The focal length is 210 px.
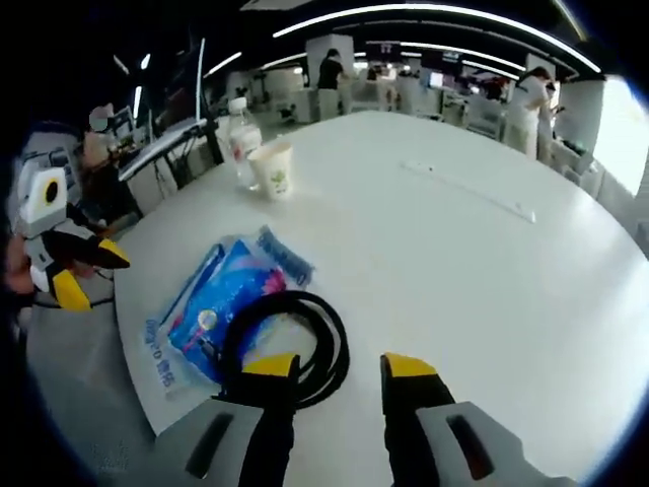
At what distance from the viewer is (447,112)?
7.626 ft

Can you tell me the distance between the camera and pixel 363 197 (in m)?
0.323

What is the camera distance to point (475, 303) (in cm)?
18.2

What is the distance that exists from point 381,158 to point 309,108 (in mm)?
3575

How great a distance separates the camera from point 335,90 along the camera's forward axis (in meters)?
2.588

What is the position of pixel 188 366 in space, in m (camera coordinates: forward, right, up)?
(0.147, -0.138, -0.107)

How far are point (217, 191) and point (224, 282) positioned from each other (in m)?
0.299

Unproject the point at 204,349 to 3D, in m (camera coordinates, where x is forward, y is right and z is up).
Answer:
(0.146, -0.111, -0.082)

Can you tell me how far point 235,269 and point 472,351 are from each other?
9.37 inches

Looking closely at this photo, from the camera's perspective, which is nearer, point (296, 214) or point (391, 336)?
point (391, 336)

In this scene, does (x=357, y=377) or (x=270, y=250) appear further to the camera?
(x=270, y=250)

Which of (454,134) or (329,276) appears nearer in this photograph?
(329,276)

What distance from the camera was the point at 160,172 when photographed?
1204mm

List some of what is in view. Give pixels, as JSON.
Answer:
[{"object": "cable", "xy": [289, 340]}]

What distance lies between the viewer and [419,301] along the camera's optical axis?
0.194 meters

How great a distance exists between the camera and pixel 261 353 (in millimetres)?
169

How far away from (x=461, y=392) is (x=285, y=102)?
4.760m

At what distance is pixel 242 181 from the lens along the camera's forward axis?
1.216 feet
